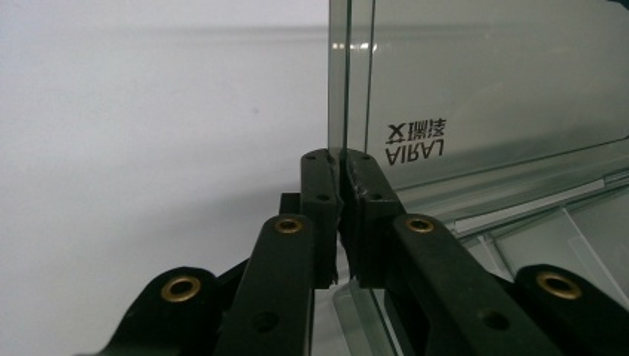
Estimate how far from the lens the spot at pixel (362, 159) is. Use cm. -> 10.5
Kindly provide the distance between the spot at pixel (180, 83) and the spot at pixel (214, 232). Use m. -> 0.083
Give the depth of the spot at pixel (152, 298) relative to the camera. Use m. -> 0.058
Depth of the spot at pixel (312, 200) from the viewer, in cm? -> 8.3
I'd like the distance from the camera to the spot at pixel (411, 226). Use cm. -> 7.6
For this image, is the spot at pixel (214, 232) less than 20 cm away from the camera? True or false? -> True
